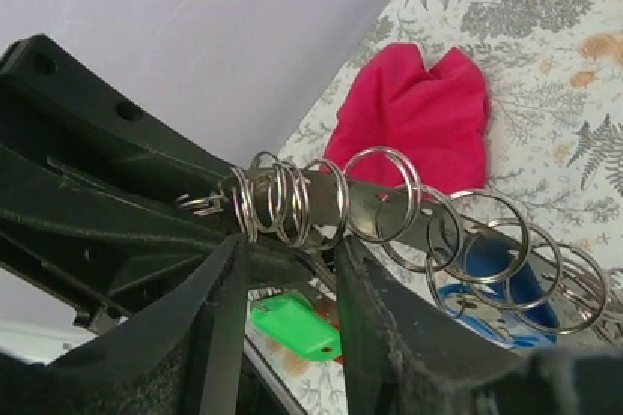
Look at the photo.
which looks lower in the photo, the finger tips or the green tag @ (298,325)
The green tag @ (298,325).
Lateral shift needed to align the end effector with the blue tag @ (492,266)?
Right 0.05 m.
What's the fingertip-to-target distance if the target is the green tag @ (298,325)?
0.10 m.
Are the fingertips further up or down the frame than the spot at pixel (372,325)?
Up.
